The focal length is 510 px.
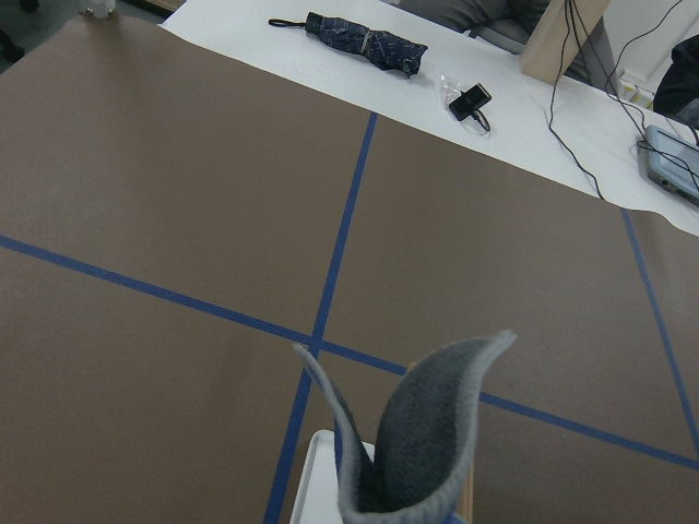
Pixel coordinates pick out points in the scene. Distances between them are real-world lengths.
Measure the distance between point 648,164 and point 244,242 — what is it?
3.247ft

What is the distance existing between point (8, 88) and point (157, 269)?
28.2 cm

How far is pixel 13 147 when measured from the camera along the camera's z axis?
1.596ft

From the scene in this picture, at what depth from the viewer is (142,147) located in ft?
1.77

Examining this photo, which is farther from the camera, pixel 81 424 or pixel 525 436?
pixel 525 436

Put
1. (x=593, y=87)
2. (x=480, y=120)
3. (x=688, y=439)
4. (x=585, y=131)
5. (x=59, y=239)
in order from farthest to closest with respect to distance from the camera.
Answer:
(x=593, y=87) > (x=585, y=131) > (x=480, y=120) > (x=688, y=439) > (x=59, y=239)

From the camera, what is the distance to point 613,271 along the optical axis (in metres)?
0.65

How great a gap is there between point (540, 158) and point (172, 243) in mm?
787

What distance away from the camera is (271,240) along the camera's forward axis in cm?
51.1

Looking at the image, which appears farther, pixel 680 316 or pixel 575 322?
pixel 680 316

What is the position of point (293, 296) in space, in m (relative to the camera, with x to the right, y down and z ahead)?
(-0.053, 0.029, 0.475)

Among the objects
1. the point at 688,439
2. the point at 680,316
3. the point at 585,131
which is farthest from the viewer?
the point at 585,131

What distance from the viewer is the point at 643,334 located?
593mm

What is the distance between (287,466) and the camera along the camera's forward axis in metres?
0.38

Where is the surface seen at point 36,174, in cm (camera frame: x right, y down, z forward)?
(-29.4, -8.5, 47.5)

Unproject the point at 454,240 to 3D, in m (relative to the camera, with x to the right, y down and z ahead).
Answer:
(0.123, -0.029, 0.597)

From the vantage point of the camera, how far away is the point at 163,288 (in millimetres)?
439

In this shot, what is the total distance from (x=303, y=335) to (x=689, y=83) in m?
1.60

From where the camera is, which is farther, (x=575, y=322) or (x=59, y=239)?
(x=575, y=322)

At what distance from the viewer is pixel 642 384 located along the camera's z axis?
541mm

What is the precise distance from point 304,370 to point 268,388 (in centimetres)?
3.5

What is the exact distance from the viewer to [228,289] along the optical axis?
18.07 inches

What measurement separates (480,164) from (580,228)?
0.16 meters
